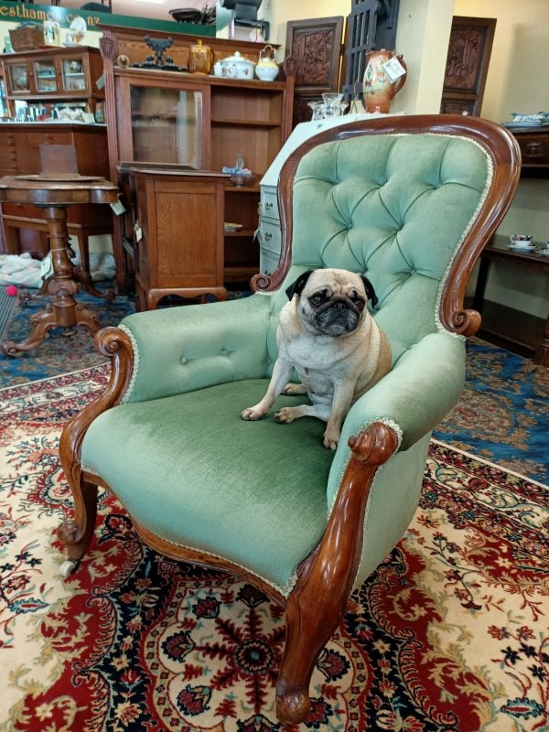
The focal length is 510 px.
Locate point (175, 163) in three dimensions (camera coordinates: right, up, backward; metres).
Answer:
(-0.86, 1.77, -4.42)

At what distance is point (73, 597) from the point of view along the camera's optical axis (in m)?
1.36

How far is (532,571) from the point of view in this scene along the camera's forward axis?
1514mm

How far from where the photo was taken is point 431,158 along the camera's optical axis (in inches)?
53.8

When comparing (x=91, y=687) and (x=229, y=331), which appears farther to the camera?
(x=229, y=331)

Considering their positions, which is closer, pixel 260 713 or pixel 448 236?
pixel 260 713

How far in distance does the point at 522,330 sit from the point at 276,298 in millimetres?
2647

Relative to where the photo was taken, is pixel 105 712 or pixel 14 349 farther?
pixel 14 349

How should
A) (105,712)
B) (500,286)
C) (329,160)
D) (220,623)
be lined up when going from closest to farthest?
(105,712), (220,623), (329,160), (500,286)

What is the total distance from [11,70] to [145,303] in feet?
14.9

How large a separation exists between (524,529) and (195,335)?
1254 mm

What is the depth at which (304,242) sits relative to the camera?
63.2 inches

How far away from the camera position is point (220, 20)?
513 centimetres

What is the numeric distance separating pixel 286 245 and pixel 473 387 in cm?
163

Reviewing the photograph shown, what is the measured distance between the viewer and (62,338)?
129 inches

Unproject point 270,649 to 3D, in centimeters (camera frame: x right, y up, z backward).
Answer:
(-1, -69, -124)

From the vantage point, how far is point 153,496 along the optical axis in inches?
42.8

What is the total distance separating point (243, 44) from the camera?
4.41 meters

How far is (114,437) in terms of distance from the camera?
120 cm

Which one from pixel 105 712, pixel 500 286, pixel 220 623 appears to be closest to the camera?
pixel 105 712

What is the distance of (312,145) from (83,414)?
1.10m

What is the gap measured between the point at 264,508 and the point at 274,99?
4413 mm

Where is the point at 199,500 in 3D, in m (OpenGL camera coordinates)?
(-0.15, -0.27, -1.03)
